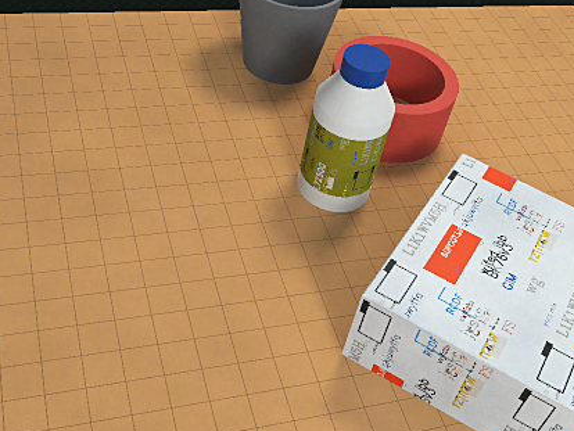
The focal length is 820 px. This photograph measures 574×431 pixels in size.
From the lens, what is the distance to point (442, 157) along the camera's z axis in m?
0.637

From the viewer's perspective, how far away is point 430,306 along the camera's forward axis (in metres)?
0.451

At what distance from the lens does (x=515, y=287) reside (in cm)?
47.1

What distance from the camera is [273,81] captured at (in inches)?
26.27

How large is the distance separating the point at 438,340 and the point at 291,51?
0.291 metres

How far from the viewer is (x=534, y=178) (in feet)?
2.088

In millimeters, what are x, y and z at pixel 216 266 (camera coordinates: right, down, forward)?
(-45, 33, 526)

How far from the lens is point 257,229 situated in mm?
554

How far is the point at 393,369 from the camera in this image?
0.475 metres

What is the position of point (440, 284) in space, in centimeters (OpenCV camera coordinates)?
(8.8, 4.0, 46.4)

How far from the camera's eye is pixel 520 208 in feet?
1.705

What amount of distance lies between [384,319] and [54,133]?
0.283 meters

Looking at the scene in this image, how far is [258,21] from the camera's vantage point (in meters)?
0.626

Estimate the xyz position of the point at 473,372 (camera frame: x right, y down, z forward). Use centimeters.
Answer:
(10.1, 8.5, 44.0)
